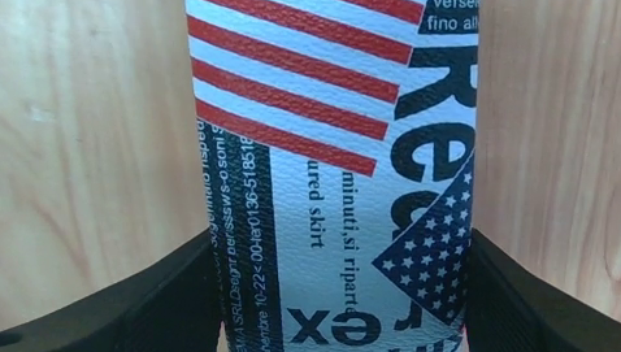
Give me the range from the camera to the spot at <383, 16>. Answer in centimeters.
9.7 cm.
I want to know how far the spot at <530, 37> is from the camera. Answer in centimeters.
14.8 cm.
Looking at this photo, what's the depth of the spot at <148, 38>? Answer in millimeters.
144 mm.
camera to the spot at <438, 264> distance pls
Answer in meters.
0.119 m.
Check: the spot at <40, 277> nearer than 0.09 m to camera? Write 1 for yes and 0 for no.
0
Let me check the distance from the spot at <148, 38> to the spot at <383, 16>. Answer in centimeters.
7.1 cm.
